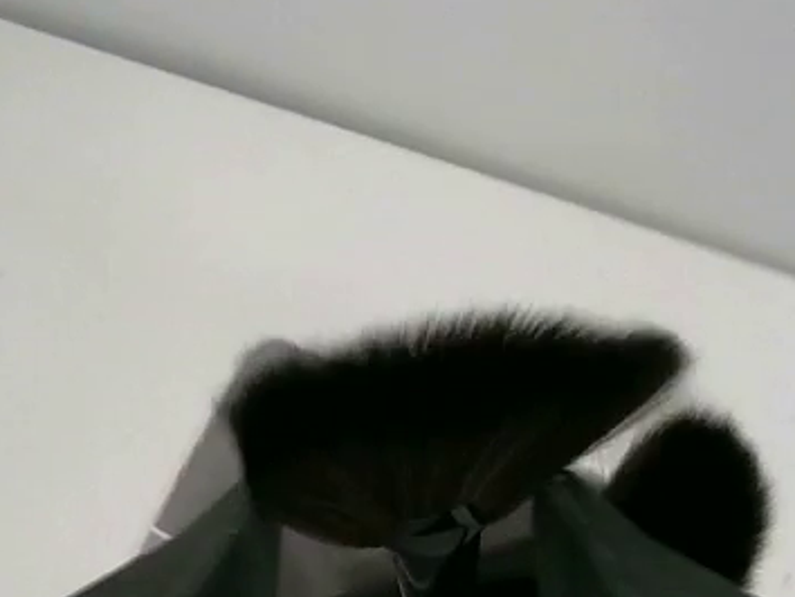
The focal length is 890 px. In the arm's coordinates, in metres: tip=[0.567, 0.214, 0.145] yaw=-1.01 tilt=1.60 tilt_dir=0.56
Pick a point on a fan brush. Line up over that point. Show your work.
Fan brush: at (405, 436)
Where the gripper would land: (408, 496)
Error right in the picture ≈ 0.001 m
Error up in the picture ≈ 0.002 m
Picture right, in the arm's axes = (cos(yaw), sin(yaw)) = (cos(-1.01), sin(-1.01)) = (0.532, -0.847)
Picture up, in the arm's axes = (-sin(yaw), cos(yaw)) = (0.847, 0.532)
Move = error right × picture right + error up × picture up = 0.001 × (0.532, -0.847) + 0.002 × (0.847, 0.532) = (0.002, 0.000) m
Goal = tip + move = (0.567, 0.214) + (0.002, 0.000) = (0.569, 0.214) m
Length of the move = √(0.002² + 0.000²) = 0.002 m
Lined up already (within 0.02 m)? 0.002 < 0.02, so yes
